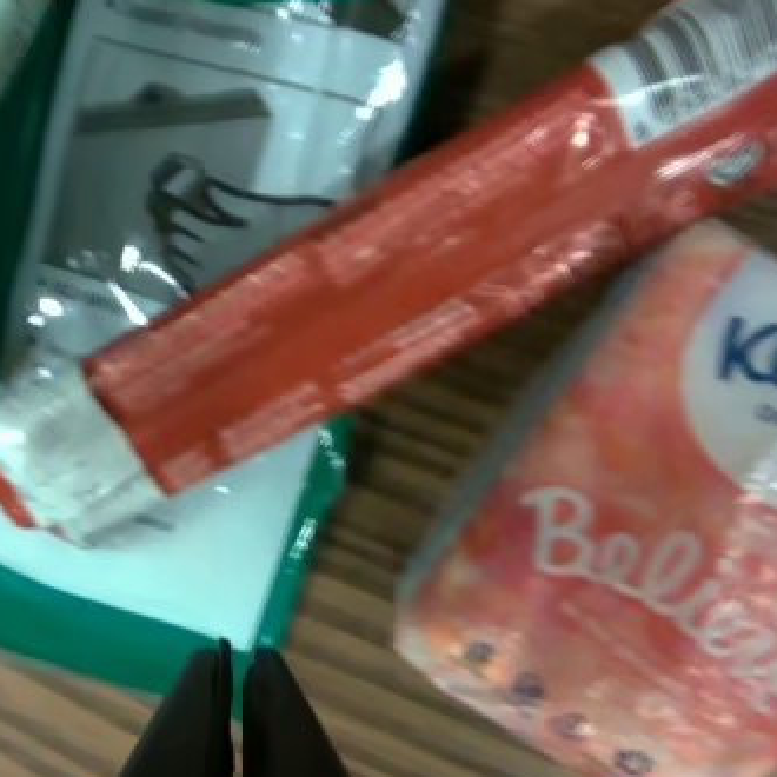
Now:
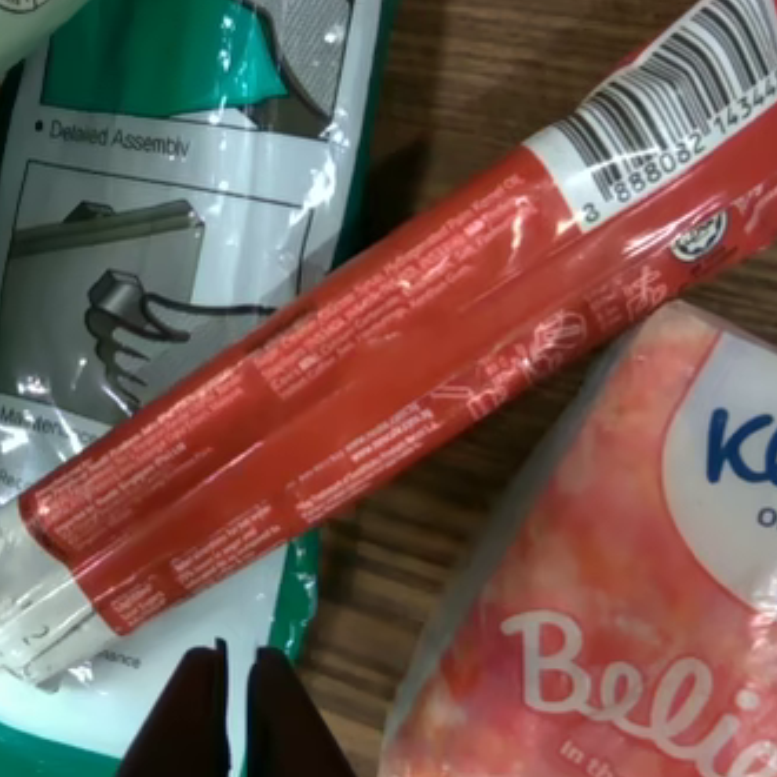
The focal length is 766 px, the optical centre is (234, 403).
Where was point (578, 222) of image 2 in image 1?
[628, 140]
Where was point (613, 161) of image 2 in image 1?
[668, 83]
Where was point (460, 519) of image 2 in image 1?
[478, 411]
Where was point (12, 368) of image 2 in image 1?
[67, 243]
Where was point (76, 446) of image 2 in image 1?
[130, 320]
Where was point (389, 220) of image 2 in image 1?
[446, 126]
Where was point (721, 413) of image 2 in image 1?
[738, 321]
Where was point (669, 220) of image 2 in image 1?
[710, 145]
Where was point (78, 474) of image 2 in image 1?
[140, 343]
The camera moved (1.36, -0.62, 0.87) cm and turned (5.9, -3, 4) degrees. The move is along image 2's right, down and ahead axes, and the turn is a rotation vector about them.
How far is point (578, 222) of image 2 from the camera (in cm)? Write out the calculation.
Same point in image 1: (628, 140)
Lens distortion: small
With the camera's turn undone = (628, 140) rotated by (-5.9, 3, -4) degrees = (650, 192)
Disparity in x = 650 - 578 = 72 px
Pixels from centre = 650 - 234 = 416 px
Depth = (focal length * move right - pixels from centre * move ahead) / disparity = (766 * 1.36 - 416 * 0.87) / 72 = (1041.76 - 361.92) / 72 = 679.84 / 72 = 9.4 cm
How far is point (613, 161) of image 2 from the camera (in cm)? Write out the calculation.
Same point in image 1: (668, 83)
Lens distortion: small
With the camera's turn undone = (668, 83) rotated by (-5.9, 3, -4) degrees = (683, 134)
Disparity in x = 683 - 613 = 70 px
Pixels from centre = 683 - 234 = 449 px
Depth = (focal length * move right - pixels from centre * move ahead) / disparity = (766 * 1.36 - 449 * 0.87) / 70 = (1041.76 - 390.63) / 70 = 651.13 / 70 = 9.3 cm
